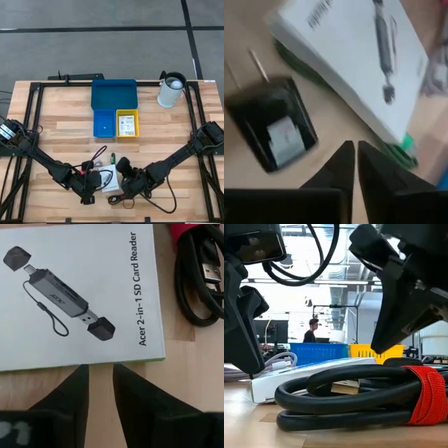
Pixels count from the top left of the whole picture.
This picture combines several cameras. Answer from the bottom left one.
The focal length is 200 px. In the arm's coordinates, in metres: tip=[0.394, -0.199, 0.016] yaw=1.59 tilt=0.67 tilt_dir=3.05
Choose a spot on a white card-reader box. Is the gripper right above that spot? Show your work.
White card-reader box: at (58, 299)
Where the gripper would land: (98, 377)
Offset right in the picture ≈ -0.024 m
Offset up in the picture ≈ 0.035 m
Picture right, in the arm's axes = (cos(yaw), sin(yaw)) = (cos(1.59), sin(1.59)) = (-0.019, 1.000)
Picture up, in the arm's axes = (-sin(yaw), cos(yaw)) = (-1.000, -0.019)
Move = offset right · picture right + offset up · picture up = -0.024 · (-0.019, 1.000) + 0.035 · (-1.000, -0.019) = (-0.035, -0.025) m
Target = tip + move = (0.394, -0.199) + (-0.035, -0.025) = (0.359, -0.224) m
Length of the move = √((-0.035)² + (-0.025)²) = 0.043 m
Lined up (within 0.02 m)? 0.043 ≥ 0.02, so no
